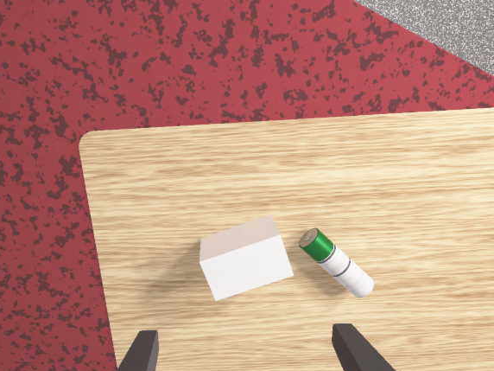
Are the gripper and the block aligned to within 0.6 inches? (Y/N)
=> N
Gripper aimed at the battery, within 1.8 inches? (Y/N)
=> N
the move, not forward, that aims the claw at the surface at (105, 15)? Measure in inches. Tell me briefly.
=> About 3.4 inches to the left and 5.3 inches up.
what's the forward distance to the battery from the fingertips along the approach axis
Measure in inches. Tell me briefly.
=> Something like 6.1 inches.
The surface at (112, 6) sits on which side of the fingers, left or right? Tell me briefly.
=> Left, that's it.
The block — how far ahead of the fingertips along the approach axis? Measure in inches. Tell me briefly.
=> Around 5.2 inches to go.
